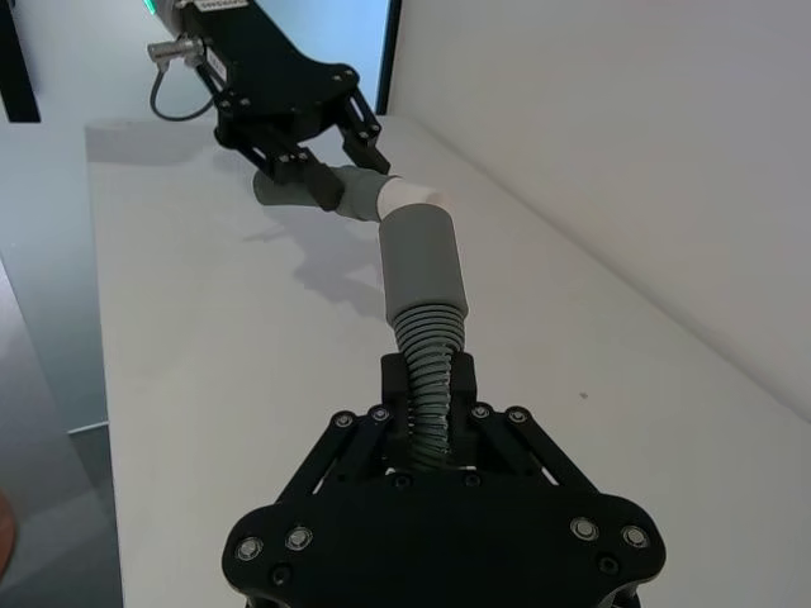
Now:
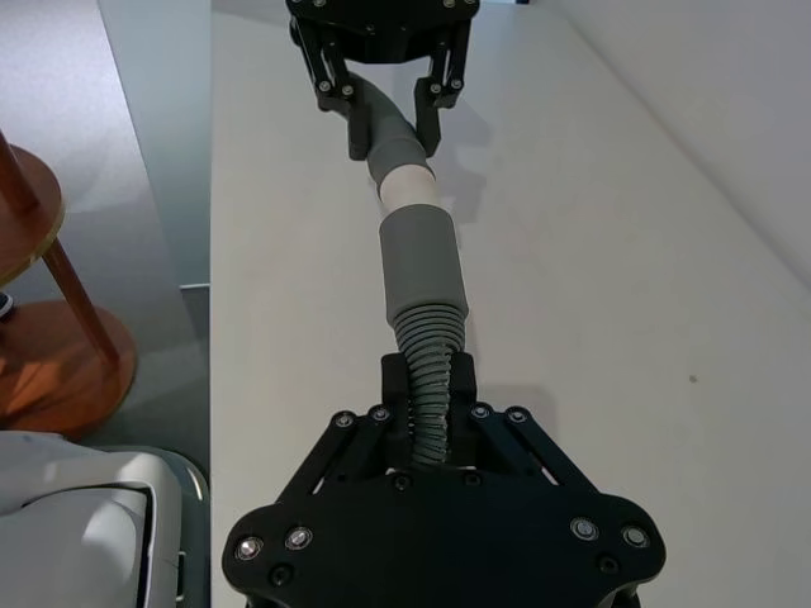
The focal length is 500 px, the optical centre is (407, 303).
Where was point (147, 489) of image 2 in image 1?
out of view
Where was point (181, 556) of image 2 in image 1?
out of view
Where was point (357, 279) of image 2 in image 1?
[264, 358]
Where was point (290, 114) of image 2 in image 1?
[180, 225]
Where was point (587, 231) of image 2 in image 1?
hidden
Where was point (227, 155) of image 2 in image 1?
[119, 267]
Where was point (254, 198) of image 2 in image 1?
[151, 301]
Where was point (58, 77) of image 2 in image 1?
out of view
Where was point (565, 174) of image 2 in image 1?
hidden
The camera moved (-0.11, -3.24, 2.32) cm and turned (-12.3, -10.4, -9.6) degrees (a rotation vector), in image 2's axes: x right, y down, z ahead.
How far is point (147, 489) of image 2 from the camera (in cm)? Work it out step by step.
In image 1: out of view, so can't triangulate
Depth by eye ≈ 58.7 cm
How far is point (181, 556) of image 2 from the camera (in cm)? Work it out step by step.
In image 1: out of view, so can't triangulate
Depth by eye ≈ 65.6 cm
